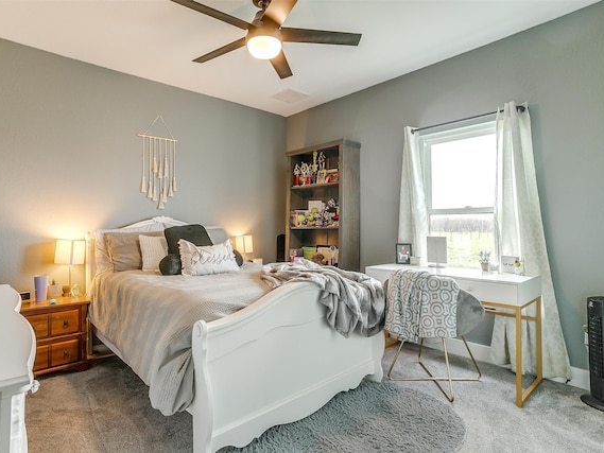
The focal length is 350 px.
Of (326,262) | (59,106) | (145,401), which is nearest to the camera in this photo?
(145,401)

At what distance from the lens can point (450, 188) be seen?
322cm

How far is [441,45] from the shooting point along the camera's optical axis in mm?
2889

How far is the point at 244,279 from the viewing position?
2.37 m

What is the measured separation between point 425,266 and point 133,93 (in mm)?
3269

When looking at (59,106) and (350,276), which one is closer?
(350,276)

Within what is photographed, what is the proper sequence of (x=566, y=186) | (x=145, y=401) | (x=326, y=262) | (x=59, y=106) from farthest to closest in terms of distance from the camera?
(x=326, y=262)
(x=59, y=106)
(x=566, y=186)
(x=145, y=401)

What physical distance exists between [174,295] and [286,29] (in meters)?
1.70

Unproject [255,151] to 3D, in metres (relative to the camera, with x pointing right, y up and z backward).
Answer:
(-0.60, 0.97, -4.42)

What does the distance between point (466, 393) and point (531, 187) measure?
1.56 meters

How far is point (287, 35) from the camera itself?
84.3 inches

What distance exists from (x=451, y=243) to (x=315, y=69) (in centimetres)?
207

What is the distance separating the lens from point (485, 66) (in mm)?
2930

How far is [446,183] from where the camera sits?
3.25 metres

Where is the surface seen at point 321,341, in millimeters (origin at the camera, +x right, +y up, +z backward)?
(109, -663, -2000)

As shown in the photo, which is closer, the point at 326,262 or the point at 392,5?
the point at 392,5

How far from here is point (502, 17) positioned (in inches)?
99.7

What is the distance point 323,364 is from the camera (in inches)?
79.7

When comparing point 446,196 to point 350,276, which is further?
point 446,196

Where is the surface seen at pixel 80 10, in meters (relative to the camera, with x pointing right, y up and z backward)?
(-1.54, 1.50, -2.35)

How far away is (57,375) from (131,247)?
3.59 ft

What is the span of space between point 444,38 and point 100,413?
358 cm

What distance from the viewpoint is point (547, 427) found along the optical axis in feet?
6.38
